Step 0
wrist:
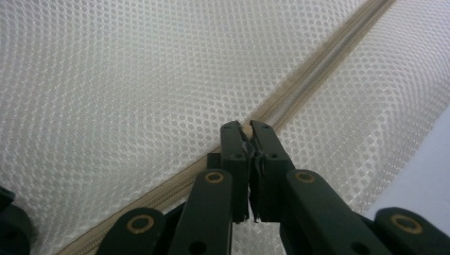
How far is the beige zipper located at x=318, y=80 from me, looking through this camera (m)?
Roughly 0.134 metres.

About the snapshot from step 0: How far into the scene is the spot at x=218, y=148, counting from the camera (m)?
Roughly 0.097 metres.

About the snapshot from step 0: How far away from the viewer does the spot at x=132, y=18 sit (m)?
Roughly 0.137 metres.

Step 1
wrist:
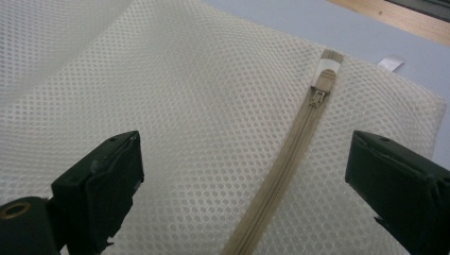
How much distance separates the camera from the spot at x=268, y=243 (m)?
Roughly 0.111 metres.

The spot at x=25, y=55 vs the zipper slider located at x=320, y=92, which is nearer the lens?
The zipper slider located at x=320, y=92.

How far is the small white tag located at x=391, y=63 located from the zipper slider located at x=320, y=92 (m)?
Roughly 0.061 metres.

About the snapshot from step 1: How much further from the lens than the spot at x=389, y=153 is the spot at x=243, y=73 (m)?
Roughly 0.083 metres.

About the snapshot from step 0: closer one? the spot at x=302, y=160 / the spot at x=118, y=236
The spot at x=118, y=236.

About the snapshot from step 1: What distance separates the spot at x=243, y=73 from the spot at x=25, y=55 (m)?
Roughly 0.163 metres.

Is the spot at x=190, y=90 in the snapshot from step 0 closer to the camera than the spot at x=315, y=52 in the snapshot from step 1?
Yes.

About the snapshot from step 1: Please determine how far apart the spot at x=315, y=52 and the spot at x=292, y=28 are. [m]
Roughly 0.034 metres.

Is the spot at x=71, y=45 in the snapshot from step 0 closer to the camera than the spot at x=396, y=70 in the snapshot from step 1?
Yes.

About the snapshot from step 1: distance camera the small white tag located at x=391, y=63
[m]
Roughly 0.160 metres.

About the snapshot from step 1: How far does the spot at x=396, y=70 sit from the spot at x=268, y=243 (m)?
Roughly 0.146 metres.

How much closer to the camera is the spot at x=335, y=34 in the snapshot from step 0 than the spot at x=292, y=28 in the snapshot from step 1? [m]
0.037 metres.

